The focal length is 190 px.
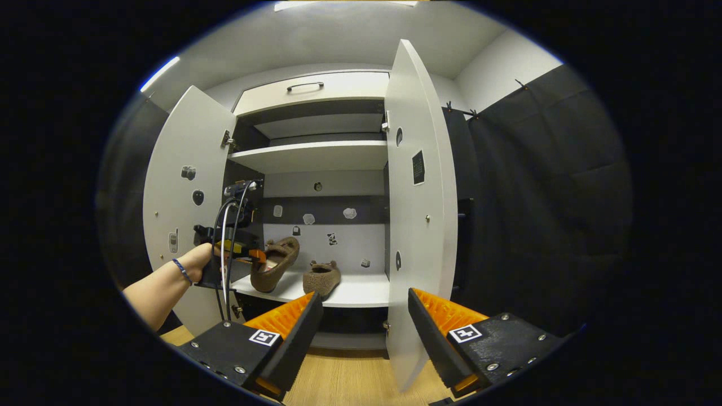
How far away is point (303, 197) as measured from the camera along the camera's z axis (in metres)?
0.716

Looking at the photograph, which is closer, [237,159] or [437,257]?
[437,257]

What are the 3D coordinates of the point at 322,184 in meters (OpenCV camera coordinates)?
(-0.161, -0.109, 0.721)

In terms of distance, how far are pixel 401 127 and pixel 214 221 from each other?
53.1cm

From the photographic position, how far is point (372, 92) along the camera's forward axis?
45.7 cm

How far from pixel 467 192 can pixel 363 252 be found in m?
0.656

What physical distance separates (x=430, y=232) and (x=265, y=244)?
737mm

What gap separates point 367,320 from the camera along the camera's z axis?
0.571 m

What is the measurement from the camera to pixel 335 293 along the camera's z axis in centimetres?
47.3

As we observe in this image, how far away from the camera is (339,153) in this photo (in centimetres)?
52.1

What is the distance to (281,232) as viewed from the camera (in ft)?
2.309

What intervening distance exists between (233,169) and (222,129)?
16.3 centimetres

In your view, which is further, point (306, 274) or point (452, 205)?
point (306, 274)

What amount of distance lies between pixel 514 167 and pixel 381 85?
0.765 metres

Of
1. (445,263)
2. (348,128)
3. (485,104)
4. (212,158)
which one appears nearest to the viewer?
(445,263)

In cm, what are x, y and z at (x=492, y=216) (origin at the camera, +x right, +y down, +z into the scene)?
(69.0, 5.3, 78.2)

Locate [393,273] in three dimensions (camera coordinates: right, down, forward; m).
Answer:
(0.066, 0.157, 0.350)

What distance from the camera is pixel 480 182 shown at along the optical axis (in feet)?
2.810

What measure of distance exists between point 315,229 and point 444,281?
2.045ft

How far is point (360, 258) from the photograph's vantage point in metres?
0.706

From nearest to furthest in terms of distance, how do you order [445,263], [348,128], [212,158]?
[445,263] < [212,158] < [348,128]

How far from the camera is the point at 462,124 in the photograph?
0.878 meters
